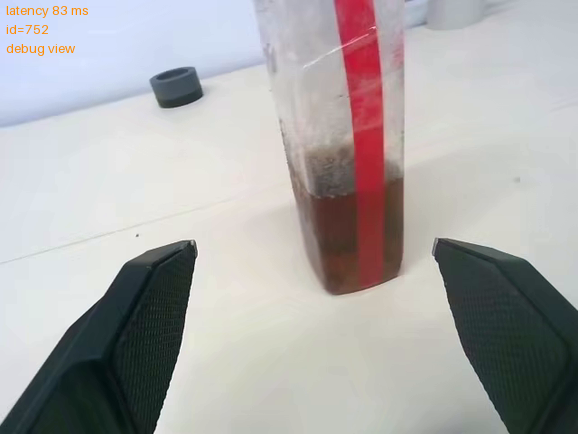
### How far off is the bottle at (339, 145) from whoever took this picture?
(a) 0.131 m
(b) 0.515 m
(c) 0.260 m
a

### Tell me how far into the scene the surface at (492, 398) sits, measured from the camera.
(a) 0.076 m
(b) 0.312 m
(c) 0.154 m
a

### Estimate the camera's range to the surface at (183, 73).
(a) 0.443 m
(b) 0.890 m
a

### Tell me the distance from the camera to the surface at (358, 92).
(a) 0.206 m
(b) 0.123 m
b

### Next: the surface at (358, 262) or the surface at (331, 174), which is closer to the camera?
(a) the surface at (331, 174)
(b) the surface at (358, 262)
a

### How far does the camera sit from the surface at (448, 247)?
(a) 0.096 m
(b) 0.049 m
a

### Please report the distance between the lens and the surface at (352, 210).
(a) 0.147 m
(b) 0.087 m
a

